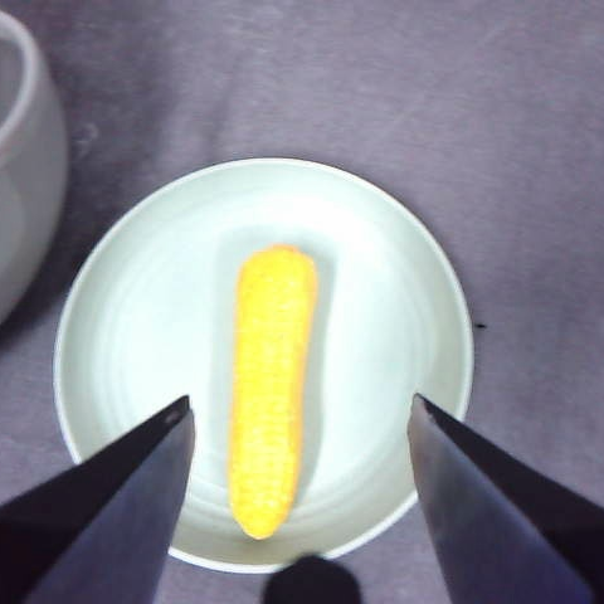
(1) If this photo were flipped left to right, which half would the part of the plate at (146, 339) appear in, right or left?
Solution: right
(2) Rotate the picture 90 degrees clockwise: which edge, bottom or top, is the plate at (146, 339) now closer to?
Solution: top
